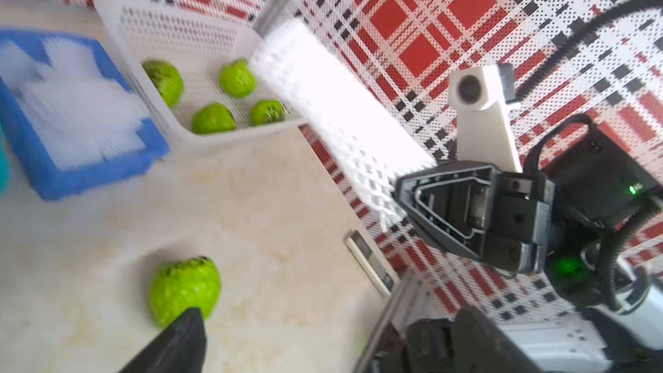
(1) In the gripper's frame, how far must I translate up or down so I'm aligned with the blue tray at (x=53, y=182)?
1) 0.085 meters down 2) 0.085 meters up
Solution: 1)
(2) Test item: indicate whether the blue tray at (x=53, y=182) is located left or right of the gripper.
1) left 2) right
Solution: 1)
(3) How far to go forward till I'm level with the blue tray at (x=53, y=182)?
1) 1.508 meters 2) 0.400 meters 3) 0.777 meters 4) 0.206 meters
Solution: 4)
